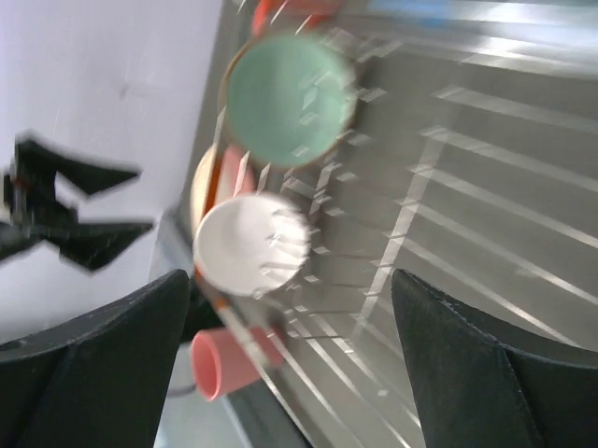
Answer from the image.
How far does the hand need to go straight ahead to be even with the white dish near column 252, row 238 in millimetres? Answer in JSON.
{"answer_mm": 169}

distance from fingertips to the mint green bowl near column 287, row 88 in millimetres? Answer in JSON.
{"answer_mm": 242}

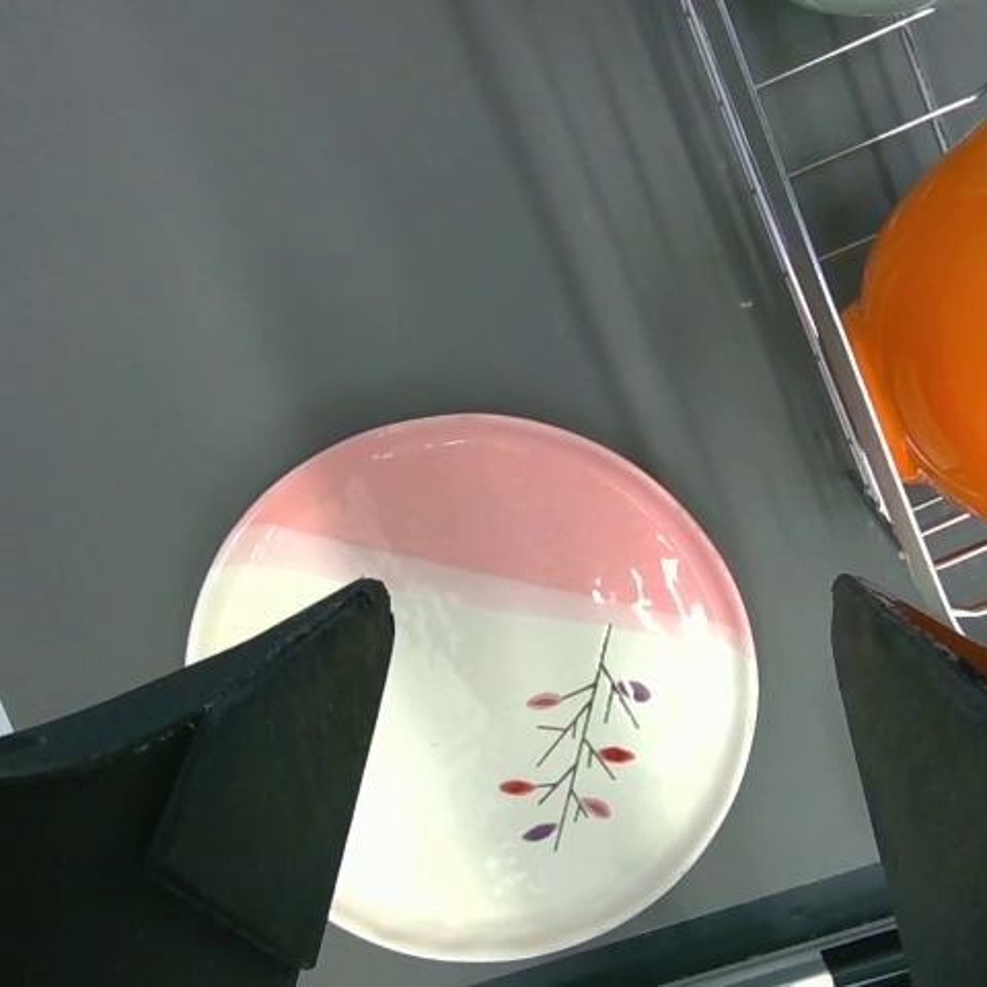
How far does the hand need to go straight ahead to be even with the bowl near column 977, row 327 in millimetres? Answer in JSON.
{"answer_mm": 62}

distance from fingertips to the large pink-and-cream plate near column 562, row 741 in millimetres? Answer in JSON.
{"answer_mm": 171}

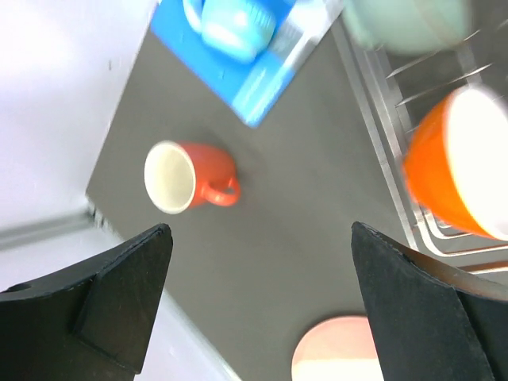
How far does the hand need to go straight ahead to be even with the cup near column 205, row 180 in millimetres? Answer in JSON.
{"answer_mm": 159}

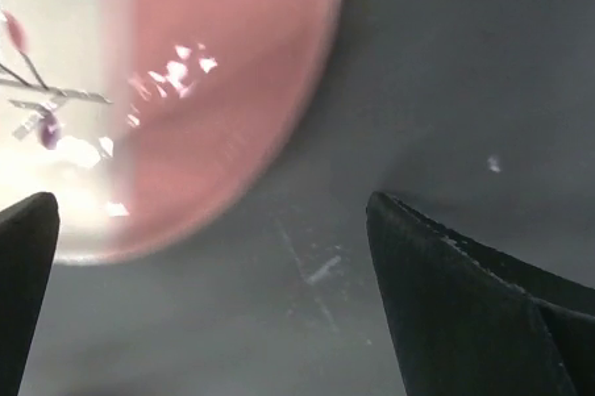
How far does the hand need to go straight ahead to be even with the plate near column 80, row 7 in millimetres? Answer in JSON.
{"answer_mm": 51}

